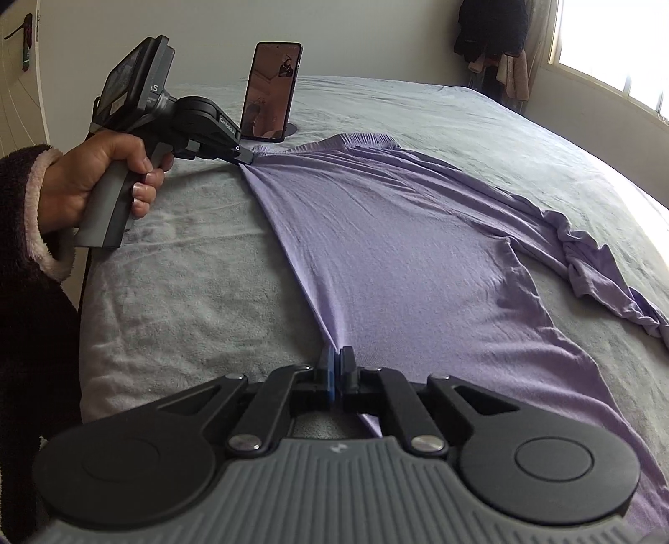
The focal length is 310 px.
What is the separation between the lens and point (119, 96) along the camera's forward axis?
167 mm

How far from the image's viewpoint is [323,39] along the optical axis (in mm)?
1431

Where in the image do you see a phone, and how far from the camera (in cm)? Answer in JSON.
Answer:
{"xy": [272, 92], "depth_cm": 39.4}

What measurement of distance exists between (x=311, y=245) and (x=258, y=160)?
0.169 metres

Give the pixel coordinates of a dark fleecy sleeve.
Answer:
(25, 251)

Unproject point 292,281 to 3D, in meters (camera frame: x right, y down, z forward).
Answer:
(-0.029, 0.002, 0.202)

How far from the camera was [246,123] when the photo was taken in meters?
0.418

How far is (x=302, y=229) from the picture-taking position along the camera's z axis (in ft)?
0.802

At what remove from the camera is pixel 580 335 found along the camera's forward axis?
189 mm

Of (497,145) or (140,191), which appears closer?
(140,191)

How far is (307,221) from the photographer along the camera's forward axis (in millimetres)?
255

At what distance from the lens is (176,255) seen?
0.208 m

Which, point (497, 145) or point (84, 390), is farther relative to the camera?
point (497, 145)

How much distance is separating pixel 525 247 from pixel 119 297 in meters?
0.342

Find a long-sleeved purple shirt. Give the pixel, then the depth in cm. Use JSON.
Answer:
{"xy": [397, 251], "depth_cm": 23.9}

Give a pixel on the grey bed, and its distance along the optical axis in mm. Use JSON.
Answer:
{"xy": [176, 293], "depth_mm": 182}

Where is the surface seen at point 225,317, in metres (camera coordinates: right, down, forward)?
(-0.065, 0.023, 0.173)

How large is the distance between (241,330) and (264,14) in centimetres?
176.2

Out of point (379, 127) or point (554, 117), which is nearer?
point (379, 127)

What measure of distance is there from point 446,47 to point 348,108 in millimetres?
2025

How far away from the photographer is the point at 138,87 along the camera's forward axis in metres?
0.164
